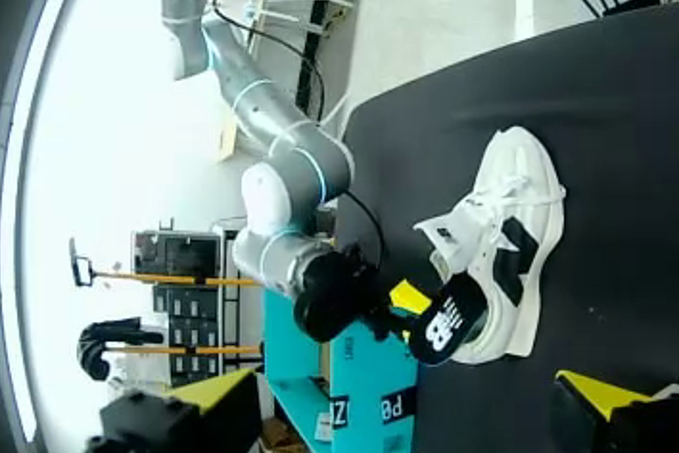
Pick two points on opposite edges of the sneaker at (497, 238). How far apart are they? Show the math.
Actual span ≈ 22.9 cm
Endpoints: (478, 171), (531, 350)
Span in pixels = √((531 - 478)² + (350 - 171)²) = 187 px
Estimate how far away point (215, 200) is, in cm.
307.9
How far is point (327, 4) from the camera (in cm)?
337.3
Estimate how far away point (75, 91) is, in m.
2.289
